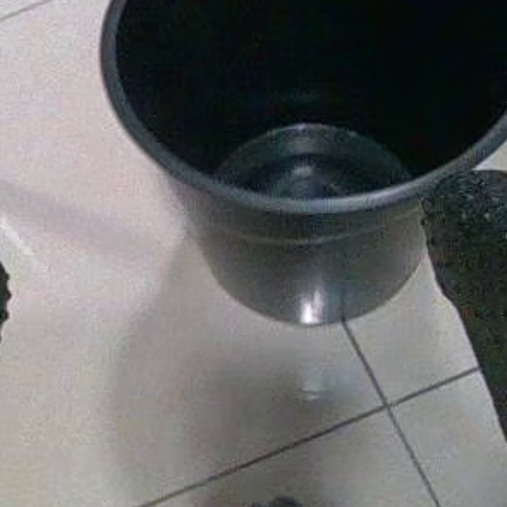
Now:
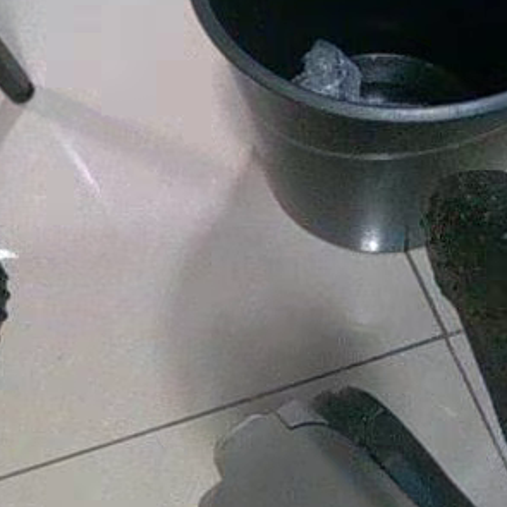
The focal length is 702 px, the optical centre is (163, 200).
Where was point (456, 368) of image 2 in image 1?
[400, 440]
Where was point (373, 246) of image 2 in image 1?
[312, 319]
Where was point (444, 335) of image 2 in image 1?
[385, 406]
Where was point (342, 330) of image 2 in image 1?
[286, 404]
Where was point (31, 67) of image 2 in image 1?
out of view
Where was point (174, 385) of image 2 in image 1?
[120, 473]
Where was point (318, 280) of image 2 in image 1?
[260, 354]
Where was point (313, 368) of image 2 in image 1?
[260, 445]
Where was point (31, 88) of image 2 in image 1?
out of view
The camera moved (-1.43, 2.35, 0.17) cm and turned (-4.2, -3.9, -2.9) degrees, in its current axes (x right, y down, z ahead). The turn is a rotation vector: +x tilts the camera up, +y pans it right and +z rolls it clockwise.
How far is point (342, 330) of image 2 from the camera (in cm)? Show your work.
Match in image 1: (286, 404)
Lens distortion: small
With the camera's turn undone = (286, 404) rotated by (4.2, 3.9, 2.9) degrees = (324, 359)
Parallax in y = 359 − 330 = 29 px
Pixels from centre = 359 − 200 = 159 px
Depth = (focal length × move down − pixels from centre × move ahead) ÷ parallax = (702 × 2.35 − 159 × 0.17) ÷ 29 = (1649.7 − 27.03) ÷ 29 = 1622.67 ÷ 29 = 56.0 cm
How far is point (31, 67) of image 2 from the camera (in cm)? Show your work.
Match in image 1: out of view, so can't triangulate
Depth by eye ≈ 75.0 cm
